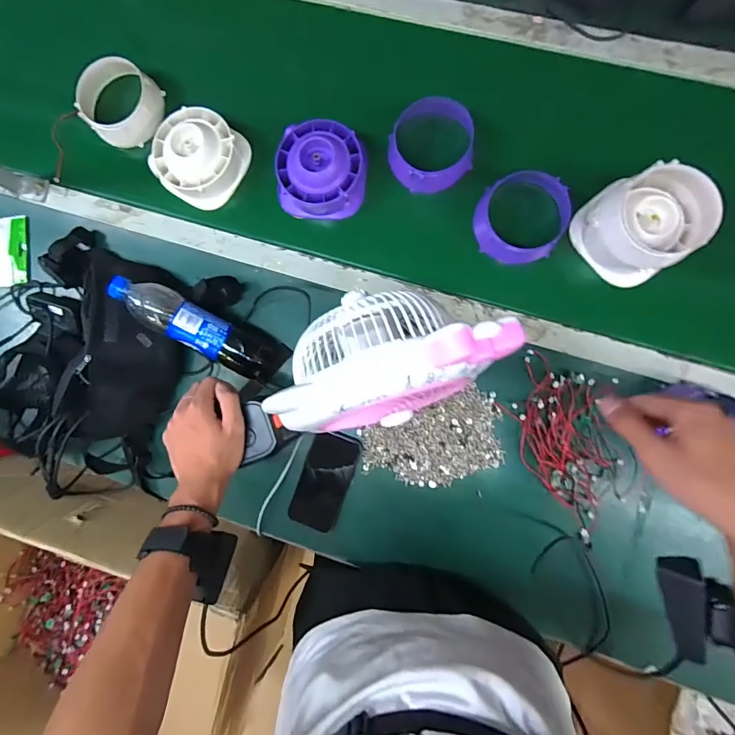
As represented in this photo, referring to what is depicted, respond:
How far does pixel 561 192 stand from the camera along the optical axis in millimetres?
596

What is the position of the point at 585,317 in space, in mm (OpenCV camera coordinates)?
(488, -115, 982)

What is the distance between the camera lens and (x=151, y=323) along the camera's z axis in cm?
57.4

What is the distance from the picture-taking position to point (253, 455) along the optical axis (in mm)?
501

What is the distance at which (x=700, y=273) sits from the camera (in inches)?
32.07

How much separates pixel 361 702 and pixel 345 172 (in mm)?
633

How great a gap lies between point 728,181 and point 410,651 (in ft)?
2.765

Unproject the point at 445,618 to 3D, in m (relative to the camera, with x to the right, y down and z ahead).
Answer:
(0.087, 0.287, 0.503)

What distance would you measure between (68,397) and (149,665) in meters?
0.381

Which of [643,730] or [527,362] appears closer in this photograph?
[527,362]

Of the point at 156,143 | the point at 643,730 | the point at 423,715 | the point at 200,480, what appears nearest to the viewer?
the point at 423,715

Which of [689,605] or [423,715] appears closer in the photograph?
[689,605]

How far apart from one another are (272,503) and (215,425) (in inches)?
8.84

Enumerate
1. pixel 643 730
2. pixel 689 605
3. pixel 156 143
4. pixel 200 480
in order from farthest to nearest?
pixel 643 730 > pixel 156 143 > pixel 200 480 > pixel 689 605

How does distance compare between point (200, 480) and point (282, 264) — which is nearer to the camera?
point (200, 480)

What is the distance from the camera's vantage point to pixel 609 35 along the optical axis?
61.9 cm

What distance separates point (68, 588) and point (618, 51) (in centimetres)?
124.1

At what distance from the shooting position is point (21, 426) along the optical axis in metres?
0.632

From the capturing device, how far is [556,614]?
64.1cm

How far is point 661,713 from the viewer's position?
821 millimetres

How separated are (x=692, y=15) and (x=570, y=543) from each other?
751 millimetres

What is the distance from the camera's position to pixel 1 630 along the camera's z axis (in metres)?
0.789

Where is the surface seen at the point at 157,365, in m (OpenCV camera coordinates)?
(-0.319, -0.004, 0.611)
